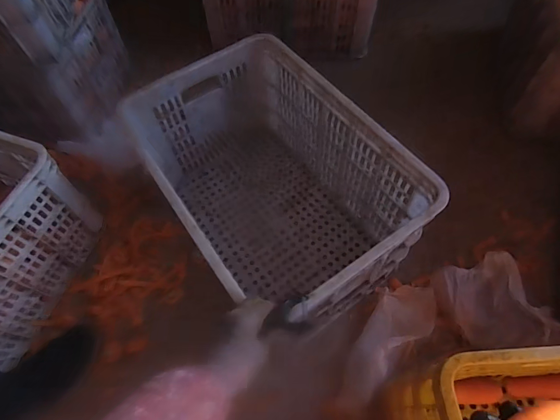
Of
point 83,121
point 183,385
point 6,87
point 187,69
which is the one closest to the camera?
point 183,385

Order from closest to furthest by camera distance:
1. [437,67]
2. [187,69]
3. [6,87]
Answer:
[187,69] → [6,87] → [437,67]

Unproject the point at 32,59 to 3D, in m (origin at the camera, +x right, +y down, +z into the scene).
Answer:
(-0.478, -0.290, 0.681)

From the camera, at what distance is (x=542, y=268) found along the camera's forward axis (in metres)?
0.751

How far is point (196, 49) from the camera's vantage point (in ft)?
3.321

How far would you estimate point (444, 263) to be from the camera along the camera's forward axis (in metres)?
0.766

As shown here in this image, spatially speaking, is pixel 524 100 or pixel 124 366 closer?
pixel 124 366

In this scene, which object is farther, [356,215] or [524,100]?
[524,100]

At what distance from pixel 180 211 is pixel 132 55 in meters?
0.723

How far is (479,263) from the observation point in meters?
0.748

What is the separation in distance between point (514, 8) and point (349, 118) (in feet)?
2.408

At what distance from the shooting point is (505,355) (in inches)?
16.15

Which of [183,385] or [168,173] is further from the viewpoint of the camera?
[168,173]

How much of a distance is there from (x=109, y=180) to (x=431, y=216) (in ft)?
2.359

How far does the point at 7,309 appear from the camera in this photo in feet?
2.023

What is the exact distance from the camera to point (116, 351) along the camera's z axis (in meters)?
0.692

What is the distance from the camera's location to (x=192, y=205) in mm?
842

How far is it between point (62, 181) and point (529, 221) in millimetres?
1002

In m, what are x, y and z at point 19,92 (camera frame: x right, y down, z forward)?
(-0.556, -0.251, 0.755)

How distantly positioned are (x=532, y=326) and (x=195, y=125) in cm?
77.9

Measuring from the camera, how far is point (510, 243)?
80.9cm

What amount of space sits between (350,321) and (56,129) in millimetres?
792

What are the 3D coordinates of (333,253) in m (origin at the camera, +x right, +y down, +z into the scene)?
(0.117, 0.094, 0.768)
